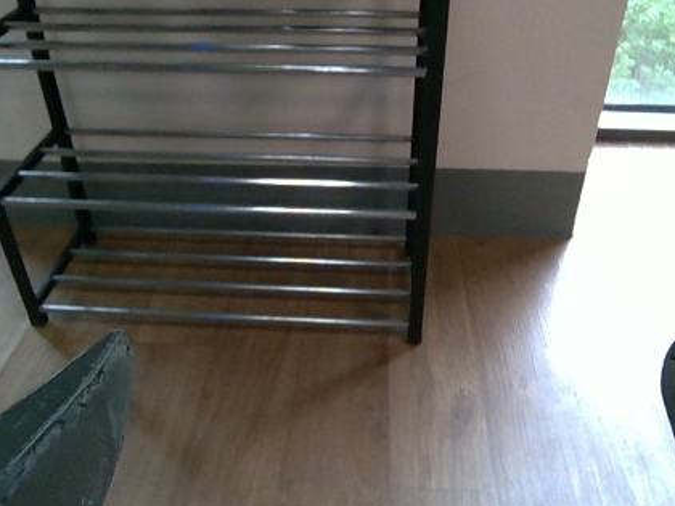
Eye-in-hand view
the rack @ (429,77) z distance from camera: 24.8 in
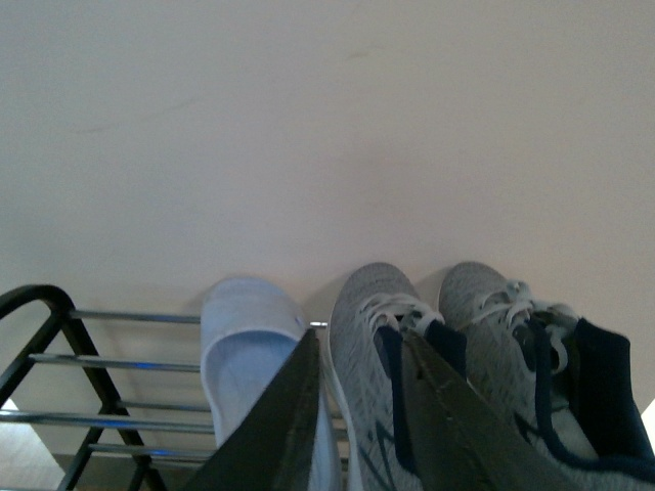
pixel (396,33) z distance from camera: 11.8 in
